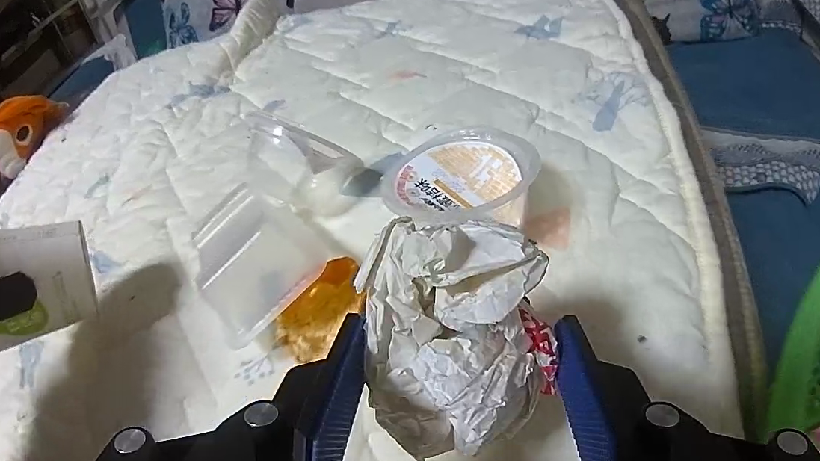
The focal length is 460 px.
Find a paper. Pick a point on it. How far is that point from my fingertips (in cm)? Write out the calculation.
Where the fingertips would meet: at (463, 335), depth: about 12.9 cm
Paper: at (454, 375), depth: about 10.6 cm
Forward = object depth - fingertip depth = 10.6 - 12.9 = -2.3 cm
Right of the fingertips: about -0.2 cm
Down from the fingertips: about 0.4 cm
Straight-line distance = sqrt(forward^2 + right^2 + down^2) = sqrt((-2.3)^2 + (-0.2)^2 + 0.4^2) = 2.3 cm
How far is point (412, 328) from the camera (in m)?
0.108
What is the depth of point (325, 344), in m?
0.164
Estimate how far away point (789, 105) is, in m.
0.702
